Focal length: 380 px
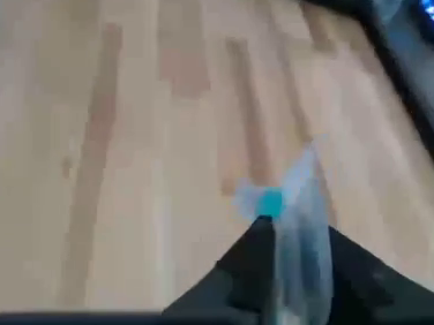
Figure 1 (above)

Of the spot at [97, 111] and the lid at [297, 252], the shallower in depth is the lid at [297, 252].
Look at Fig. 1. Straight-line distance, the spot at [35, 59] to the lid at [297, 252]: twenty-one centimetres.
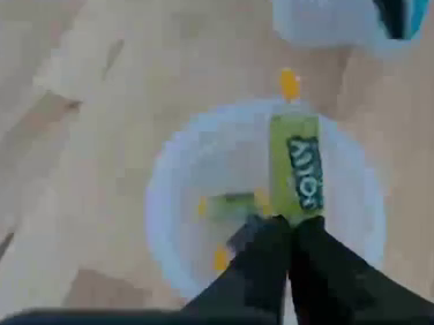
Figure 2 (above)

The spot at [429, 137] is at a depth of twenty-five centimetres.
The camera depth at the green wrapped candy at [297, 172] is eleven centimetres.
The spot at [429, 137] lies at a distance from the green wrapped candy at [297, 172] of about nineteen centimetres.
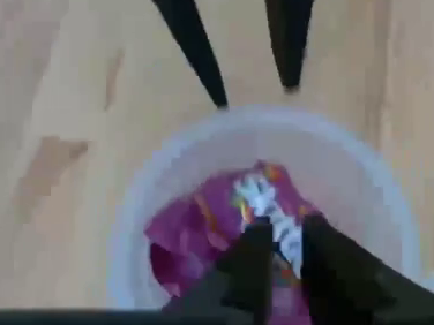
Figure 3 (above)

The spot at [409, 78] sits twenty-three centimetres from the camera.
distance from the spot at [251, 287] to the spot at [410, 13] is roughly twenty-five centimetres
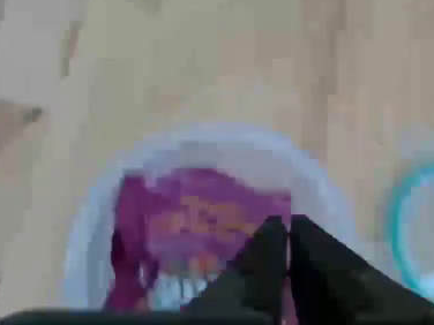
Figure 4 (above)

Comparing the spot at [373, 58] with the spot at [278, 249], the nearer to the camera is the spot at [278, 249].
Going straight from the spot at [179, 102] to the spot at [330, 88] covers eleven centimetres.
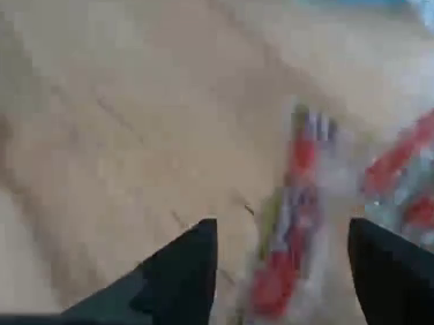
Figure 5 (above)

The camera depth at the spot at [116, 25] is eighteen centimetres.
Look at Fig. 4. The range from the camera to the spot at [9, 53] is twenty-four centimetres.
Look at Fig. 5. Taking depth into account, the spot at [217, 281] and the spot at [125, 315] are five centimetres apart.
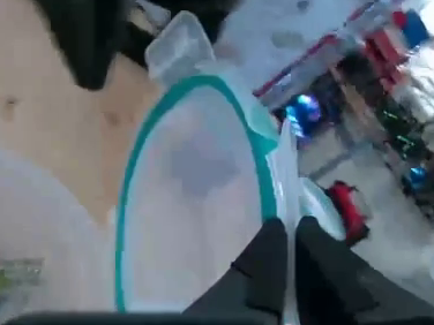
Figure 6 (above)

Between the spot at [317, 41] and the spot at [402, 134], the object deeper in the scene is the spot at [402, 134].
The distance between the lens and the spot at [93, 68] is twenty centimetres.
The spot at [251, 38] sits one hundred twenty-four centimetres from the camera.
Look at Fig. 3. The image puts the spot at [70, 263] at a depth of twenty centimetres.
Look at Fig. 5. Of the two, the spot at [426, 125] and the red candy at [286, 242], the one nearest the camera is the red candy at [286, 242].
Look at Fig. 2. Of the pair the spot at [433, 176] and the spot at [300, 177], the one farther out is the spot at [433, 176].
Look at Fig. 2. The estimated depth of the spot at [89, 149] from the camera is twenty-four centimetres.
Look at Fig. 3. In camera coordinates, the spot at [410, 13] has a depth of twenty-four centimetres.
